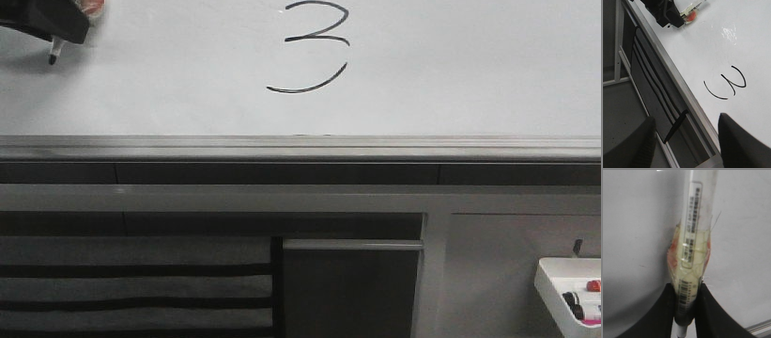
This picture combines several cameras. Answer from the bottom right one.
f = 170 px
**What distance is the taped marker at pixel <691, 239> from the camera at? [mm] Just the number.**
83

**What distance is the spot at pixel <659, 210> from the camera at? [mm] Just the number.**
103

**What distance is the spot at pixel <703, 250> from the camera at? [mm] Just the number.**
86

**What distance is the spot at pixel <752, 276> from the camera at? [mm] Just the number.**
151

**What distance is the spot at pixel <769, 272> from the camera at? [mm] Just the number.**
155

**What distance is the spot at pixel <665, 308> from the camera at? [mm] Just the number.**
82

